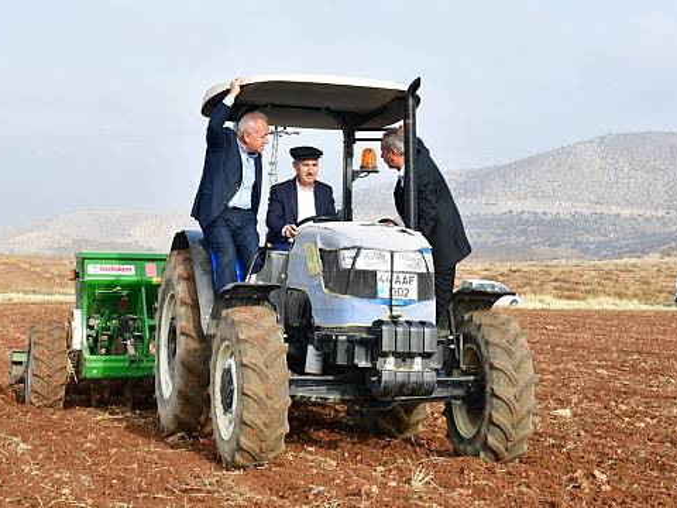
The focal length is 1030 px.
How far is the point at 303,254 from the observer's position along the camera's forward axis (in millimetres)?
7452

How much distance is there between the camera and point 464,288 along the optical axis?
7.65 m

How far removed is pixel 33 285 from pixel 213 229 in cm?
5892

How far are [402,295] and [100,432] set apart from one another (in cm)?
311

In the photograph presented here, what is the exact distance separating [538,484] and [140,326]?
17.0ft

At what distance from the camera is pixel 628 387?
1324 centimetres

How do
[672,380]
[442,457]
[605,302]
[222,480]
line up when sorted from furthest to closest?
[605,302]
[672,380]
[442,457]
[222,480]

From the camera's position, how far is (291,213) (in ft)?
27.4

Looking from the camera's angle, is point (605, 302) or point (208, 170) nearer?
point (208, 170)

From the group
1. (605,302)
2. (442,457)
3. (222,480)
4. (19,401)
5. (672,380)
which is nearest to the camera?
(222,480)

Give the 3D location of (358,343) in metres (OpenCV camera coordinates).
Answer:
(0.14, 0.59, 6.83)

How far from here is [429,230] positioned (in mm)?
7958

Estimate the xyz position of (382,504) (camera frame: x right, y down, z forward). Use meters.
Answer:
(0.25, 1.43, 5.88)

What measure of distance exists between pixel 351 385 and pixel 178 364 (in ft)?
5.45

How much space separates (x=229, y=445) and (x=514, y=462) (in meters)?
2.02

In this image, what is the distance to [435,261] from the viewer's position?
7.99m

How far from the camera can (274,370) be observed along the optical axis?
21.5 feet

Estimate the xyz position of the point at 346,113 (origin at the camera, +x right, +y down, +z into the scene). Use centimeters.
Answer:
(7, -122, 894)

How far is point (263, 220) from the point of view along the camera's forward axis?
8.50 meters

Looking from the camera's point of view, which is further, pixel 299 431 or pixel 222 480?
pixel 299 431

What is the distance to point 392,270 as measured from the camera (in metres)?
7.03

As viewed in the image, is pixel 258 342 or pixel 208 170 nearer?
pixel 258 342

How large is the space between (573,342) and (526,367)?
1598cm
